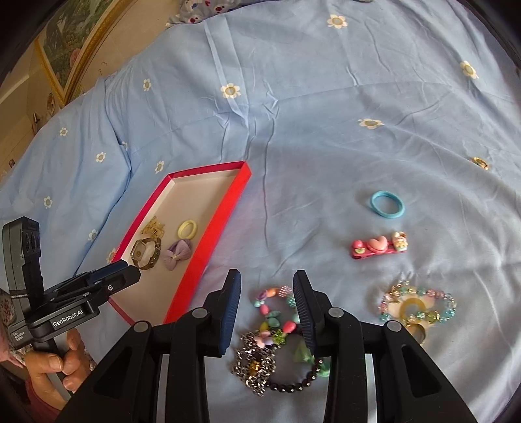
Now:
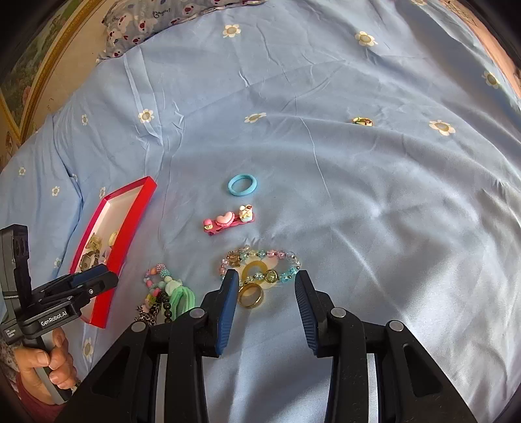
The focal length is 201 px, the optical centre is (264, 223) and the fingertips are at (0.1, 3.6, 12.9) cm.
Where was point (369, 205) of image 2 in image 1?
[496, 255]
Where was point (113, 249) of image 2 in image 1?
[192, 245]
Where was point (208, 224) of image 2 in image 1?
[359, 246]
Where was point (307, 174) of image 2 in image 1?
[451, 210]
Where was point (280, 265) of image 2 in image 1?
[437, 305]
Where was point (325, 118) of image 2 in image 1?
[449, 149]
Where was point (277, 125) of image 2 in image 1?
[405, 142]
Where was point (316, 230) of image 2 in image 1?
[464, 273]
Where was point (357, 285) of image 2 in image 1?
[488, 328]
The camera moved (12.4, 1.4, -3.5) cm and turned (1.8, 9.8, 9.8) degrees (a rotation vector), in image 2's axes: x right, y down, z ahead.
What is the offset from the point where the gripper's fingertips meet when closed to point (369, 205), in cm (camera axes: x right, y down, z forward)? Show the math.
Same point in image 1: (496, 255)
Lens distortion: too large to triangulate
Depth: about 16.6 cm
Right of the camera: about 9.6 cm
Down from the camera: about -1.6 cm
Offset = (right, down, depth) - fingertips = (9.6, -1.6, 16.6) - (0.1, 3.6, 12.9) = (9.5, -5.2, 3.7) cm
Between the fingers? no
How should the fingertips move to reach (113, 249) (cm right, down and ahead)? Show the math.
Same point in image 1: (192, 245)
Lens distortion: too large to triangulate
Depth: about 24.1 cm
Right of the camera: about -23.2 cm
Down from the camera: about 3.9 cm
Offset = (right, down, depth) - fingertips = (-23.2, 3.9, 24.1) - (0.1, 3.6, 12.9) = (-23.3, 0.3, 11.2) cm
Between the fingers? no
